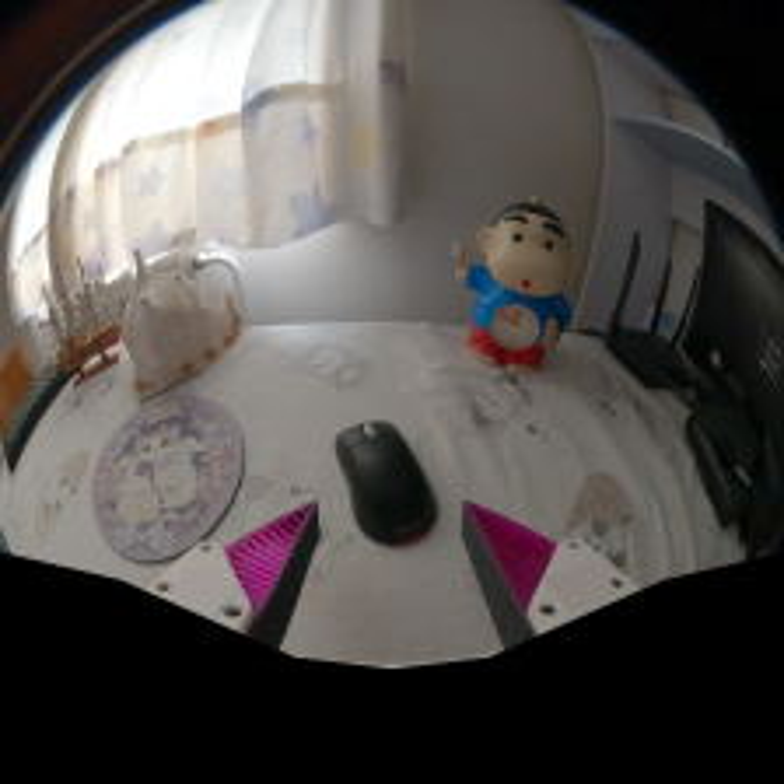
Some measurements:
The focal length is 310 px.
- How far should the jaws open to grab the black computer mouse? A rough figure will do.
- 60 millimeters wide.
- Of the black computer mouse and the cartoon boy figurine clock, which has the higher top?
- It's the cartoon boy figurine clock.
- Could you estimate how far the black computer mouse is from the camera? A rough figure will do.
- Close to 225 millimeters.
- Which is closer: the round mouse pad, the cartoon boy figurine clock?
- The round mouse pad is closest.
